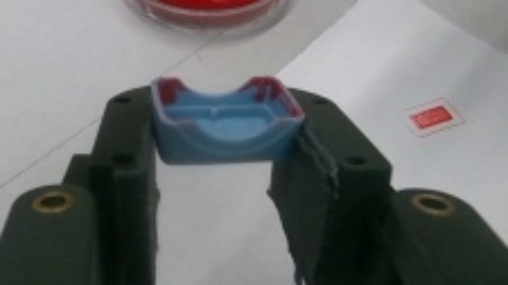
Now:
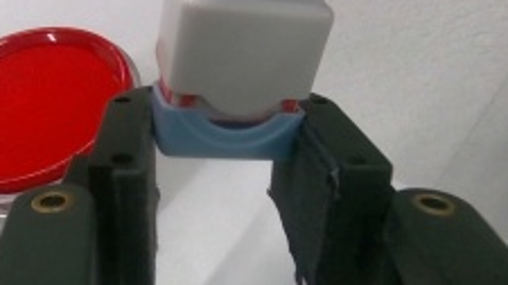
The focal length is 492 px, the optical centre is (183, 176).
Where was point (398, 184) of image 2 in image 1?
[480, 44]
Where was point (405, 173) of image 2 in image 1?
[484, 39]
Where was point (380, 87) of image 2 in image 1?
out of view
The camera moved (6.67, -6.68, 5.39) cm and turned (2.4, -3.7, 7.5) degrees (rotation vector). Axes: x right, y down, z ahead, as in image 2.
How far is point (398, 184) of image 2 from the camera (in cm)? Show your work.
Same point in image 1: (480, 44)
Lens distortion: small
With the camera's turn undone = (480, 44) rotated by (-2.4, 3.7, -7.5) degrees = (502, 20)
Parallax in y = 20 - 184 = -164 px
Pixels from centre = 20 - 176 = -156 px
Depth = (focal length * move down - pixels from centre * move ahead) / parallax = (492 * (-6.68) - (-156) * 5.39) / (-164) = (-3286.56 - (-840.84)) / (-164) = -2445.72 / (-164) = 14.9 cm
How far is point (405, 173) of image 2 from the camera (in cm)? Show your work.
Same point in image 1: (484, 39)
Lens distortion: small
With the camera's turn undone = (484, 39) rotated by (-2.4, 3.7, -7.5) degrees = (505, 15)
Parallax in y = 15 - 173 = -158 px
Pixels from centre = 15 - 176 = -161 px
Depth = (focal length * move down - pixels from centre * move ahead) / parallax = (492 * (-6.68) - (-161) * 5.39) / (-158) = (-3286.56 - (-867.79)) / (-158) = -2418.77 / (-158) = 15.3 cm
